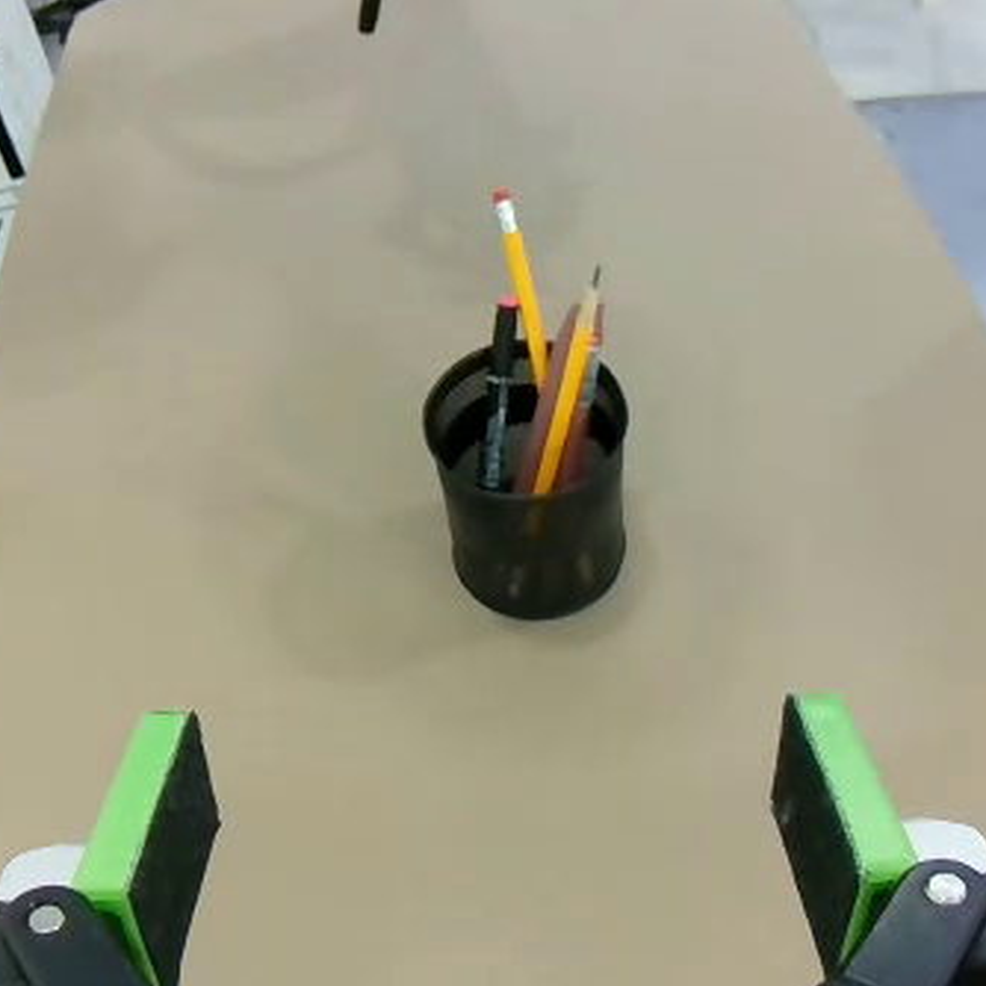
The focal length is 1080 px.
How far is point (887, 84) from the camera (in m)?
2.28
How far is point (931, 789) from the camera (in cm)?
40.7
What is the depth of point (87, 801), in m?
0.44
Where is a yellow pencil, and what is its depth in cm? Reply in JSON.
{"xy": [529, 302], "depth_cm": 43.6}
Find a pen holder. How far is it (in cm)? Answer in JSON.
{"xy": [538, 559], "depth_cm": 44.5}
